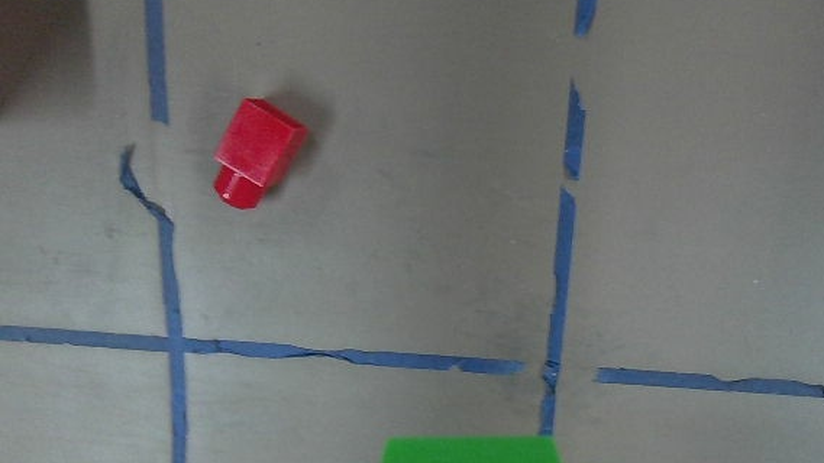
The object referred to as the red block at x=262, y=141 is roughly 59 millimetres long.
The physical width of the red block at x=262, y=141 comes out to 37 millimetres.
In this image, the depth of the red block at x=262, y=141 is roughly 358 millimetres.
